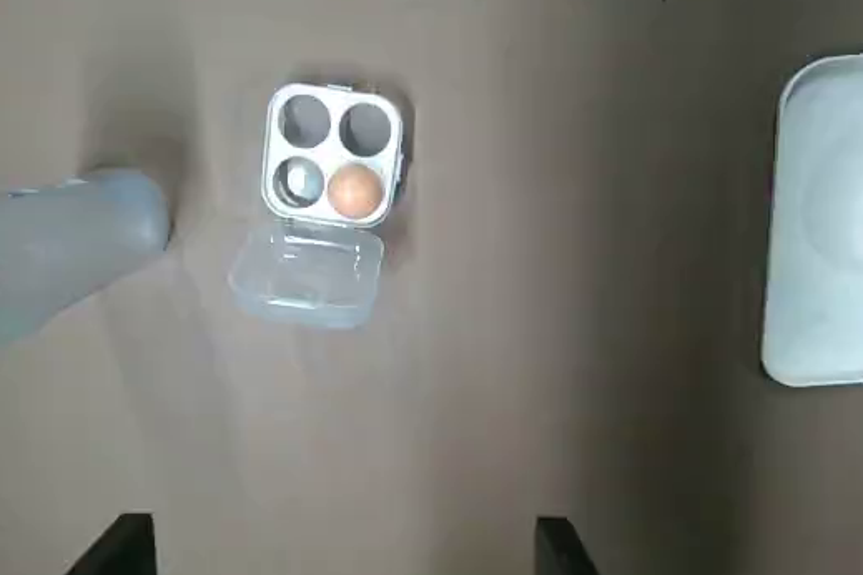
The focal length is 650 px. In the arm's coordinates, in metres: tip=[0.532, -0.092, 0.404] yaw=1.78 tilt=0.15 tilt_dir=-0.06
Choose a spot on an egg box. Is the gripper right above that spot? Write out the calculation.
Egg box: at (308, 266)
Where the gripper would land: (401, 245)
Error right in the image ≈ -0.067 m
Error up in the image ≈ -0.002 m
Image right, in the arm's axes = (cos(yaw), sin(yaw)) = (cos(1.78), sin(1.78)) = (-0.208, 0.978)
Image up, in the arm's axes = (-sin(yaw), cos(yaw)) = (-0.978, -0.208)
Move = error right × image right + error up × image up = -0.067 × (-0.208, 0.978) + (-0.002) × (-0.978, -0.208) = (0.016, -0.065) m
Goal = tip + move = (0.532, -0.092) + (0.016, -0.065) = (0.548, -0.157) m
Length of the move = √(0.016² + (-0.065)²) = 0.067 m
Lined up (within 0.02 m)? 0.067 ≥ 0.02, so no
